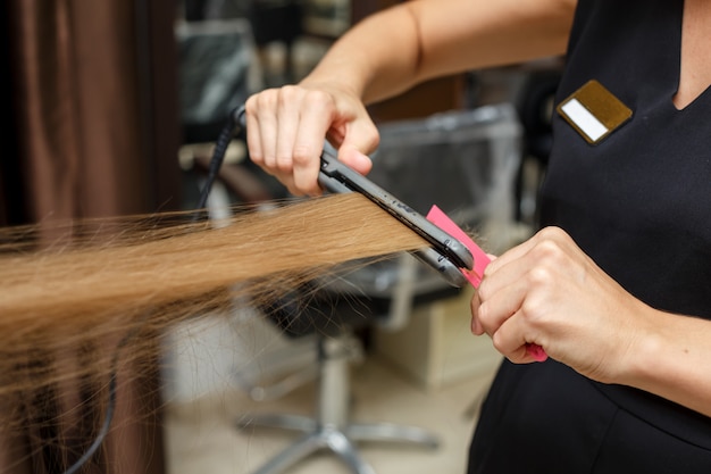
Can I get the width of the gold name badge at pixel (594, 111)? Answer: 5.5 centimetres
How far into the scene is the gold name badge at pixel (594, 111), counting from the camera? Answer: 85.1 centimetres
